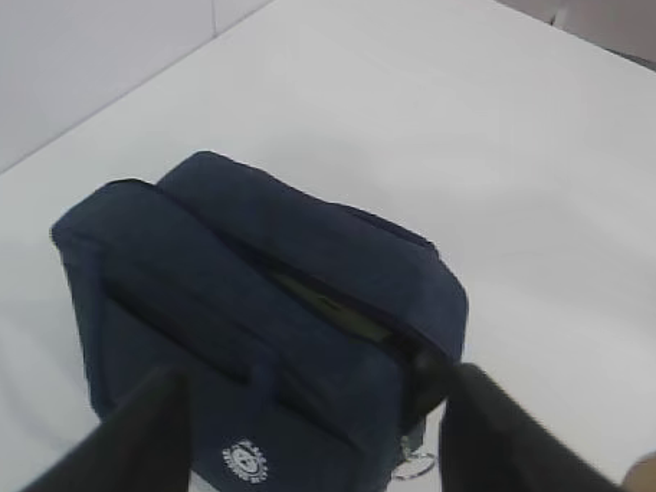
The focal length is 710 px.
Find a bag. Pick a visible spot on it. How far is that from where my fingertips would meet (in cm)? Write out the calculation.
Where the fingertips would meet: pixel (315, 415), depth ≈ 12.0 cm
Bag: pixel (258, 324), depth ≈ 34.9 cm
Ahead = object depth - fingertip depth = 34.9 - 12.0 = 22.9 cm
Right of the fingertips ≈ -2.4 cm
Down from the fingertips ≈ 1.6 cm
Distance = √(ahead² + right² + down²) = √(22.9² + (-2.4)² + 1.6²) = 23.1 cm
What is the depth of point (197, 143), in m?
0.703
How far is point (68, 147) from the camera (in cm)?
69.4
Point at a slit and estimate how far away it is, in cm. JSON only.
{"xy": [331, 304], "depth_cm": 37.2}
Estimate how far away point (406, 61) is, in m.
0.804
